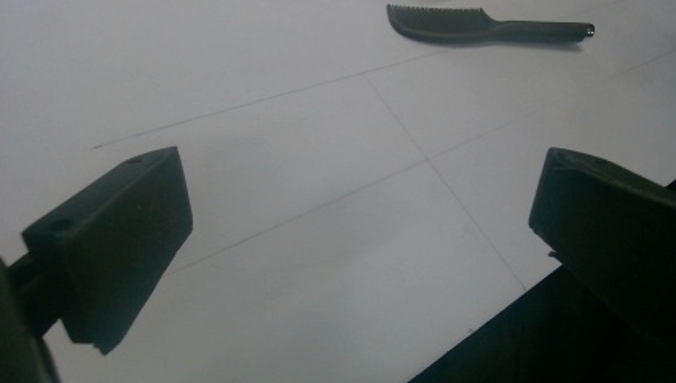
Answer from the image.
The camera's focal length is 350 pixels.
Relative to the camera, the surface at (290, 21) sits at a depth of 299 mm.
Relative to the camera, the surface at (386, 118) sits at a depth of 266 mm.
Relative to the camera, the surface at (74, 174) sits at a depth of 195 mm.
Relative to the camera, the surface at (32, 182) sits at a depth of 188 mm.
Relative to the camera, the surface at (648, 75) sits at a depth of 370 mm.
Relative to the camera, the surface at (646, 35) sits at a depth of 410 mm.
